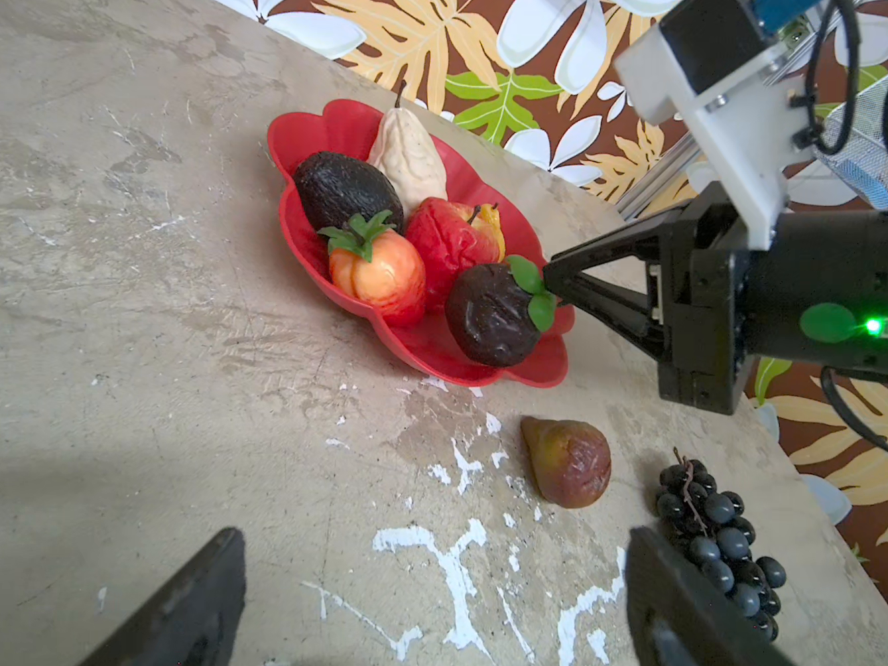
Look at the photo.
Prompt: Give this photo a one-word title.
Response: Fruit

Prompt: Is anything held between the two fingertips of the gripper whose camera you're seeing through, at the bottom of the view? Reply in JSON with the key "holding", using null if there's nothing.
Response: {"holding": null}

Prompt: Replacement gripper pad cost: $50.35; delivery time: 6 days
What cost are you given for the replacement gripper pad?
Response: $50.35

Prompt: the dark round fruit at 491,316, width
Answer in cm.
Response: Approximately 4.8 centimeters

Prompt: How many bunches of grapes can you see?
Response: There is one bunch of grapes.

